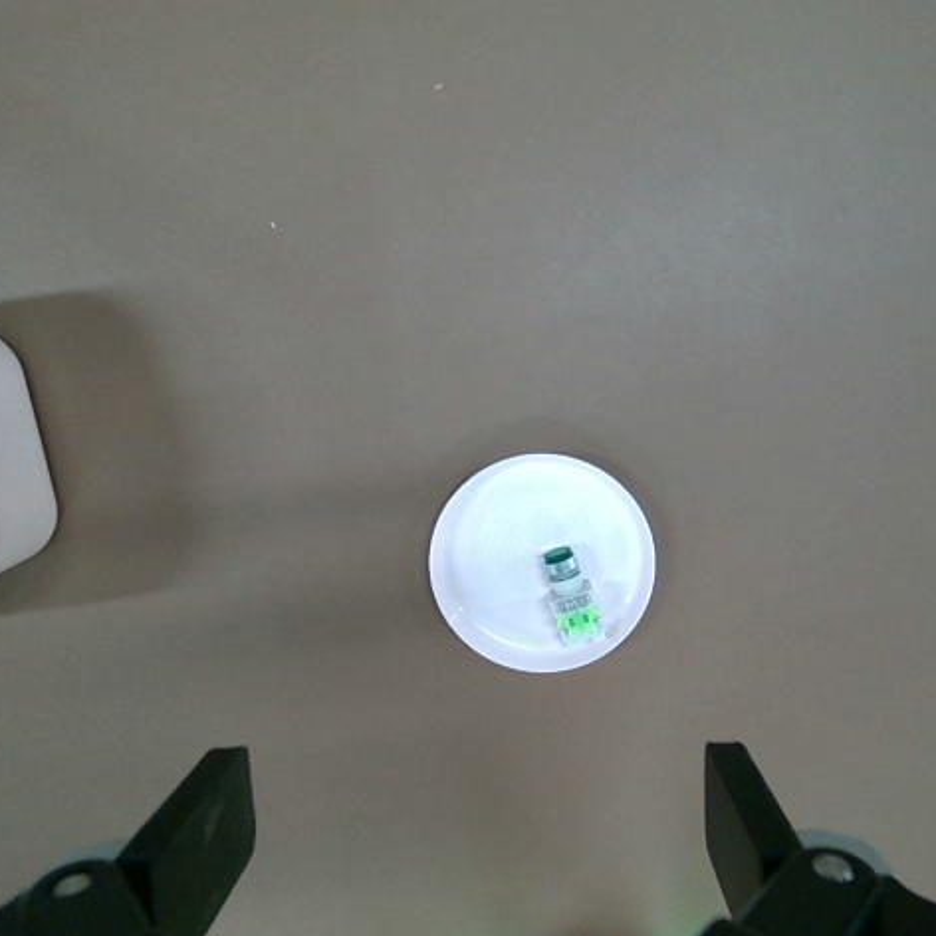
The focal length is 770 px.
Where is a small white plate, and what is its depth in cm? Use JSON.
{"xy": [532, 504], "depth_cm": 63.0}
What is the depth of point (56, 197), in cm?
60.6
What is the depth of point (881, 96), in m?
0.574
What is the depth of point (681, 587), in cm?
64.4
